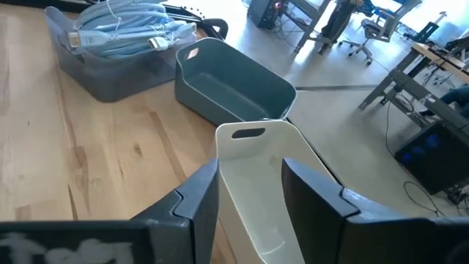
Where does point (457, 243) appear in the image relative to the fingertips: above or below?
Below

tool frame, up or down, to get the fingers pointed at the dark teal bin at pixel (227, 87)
Down

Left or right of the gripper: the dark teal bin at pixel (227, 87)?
Left

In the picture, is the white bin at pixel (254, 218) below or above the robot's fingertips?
Below

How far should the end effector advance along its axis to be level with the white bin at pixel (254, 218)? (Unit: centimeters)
15.8cm

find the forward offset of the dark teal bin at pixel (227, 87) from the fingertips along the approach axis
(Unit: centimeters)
40.3cm

